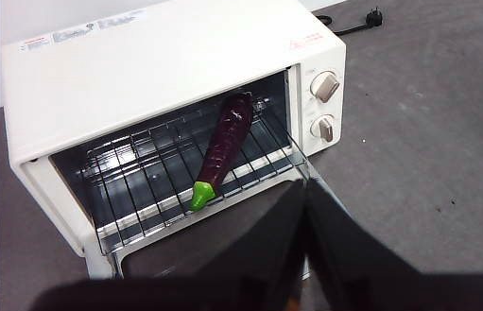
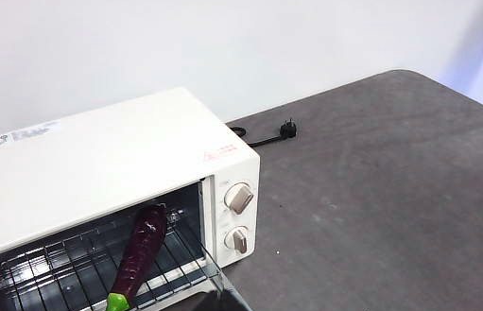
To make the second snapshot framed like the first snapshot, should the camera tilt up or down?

down

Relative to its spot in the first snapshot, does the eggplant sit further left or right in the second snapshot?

left

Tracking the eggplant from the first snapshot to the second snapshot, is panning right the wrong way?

yes

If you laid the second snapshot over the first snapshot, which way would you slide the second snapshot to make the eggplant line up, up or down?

up

